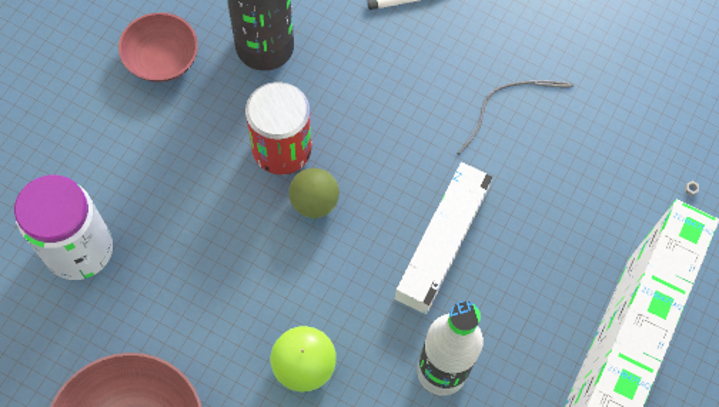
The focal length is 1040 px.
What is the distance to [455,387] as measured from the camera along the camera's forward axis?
118.3 centimetres

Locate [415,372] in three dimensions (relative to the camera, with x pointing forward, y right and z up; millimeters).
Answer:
(1221, 66, -198)

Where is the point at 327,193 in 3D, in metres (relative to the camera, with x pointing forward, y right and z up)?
(1.247, -0.038, 0.012)

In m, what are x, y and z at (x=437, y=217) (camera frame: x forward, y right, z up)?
(1.255, 0.094, -0.017)

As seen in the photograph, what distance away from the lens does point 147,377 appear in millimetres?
1187

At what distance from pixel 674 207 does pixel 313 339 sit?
1.382ft

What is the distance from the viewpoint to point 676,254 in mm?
1074

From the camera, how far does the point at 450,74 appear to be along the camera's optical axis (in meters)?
1.37

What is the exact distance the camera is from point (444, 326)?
1.05m

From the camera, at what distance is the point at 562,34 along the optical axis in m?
1.40

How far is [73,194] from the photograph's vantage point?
115.0 centimetres

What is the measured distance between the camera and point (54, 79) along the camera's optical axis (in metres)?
1.36

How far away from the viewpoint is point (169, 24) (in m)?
1.37
